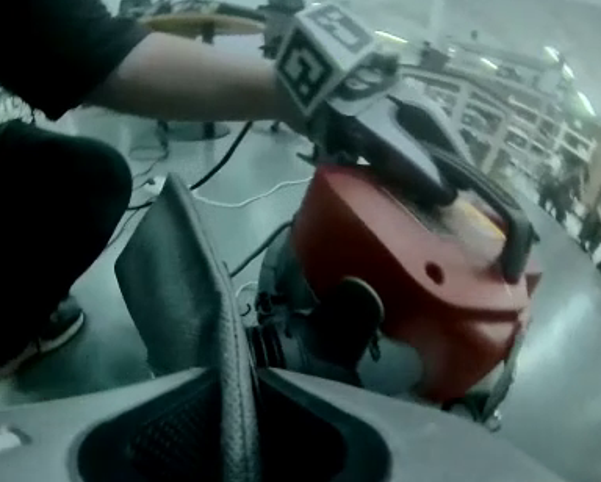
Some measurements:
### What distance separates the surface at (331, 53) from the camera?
156 millimeters

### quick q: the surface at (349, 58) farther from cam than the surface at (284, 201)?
No

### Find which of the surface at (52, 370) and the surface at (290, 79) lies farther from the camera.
The surface at (52, 370)

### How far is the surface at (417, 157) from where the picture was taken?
175 millimeters

